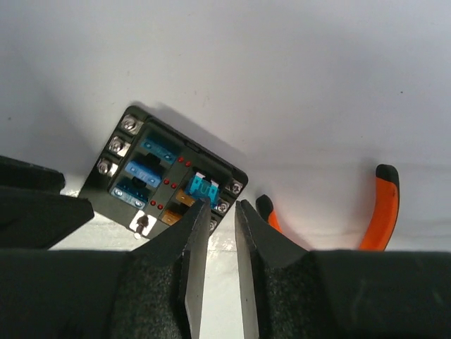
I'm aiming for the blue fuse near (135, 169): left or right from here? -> Left.
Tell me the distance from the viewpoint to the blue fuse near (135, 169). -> 16.3 cm.
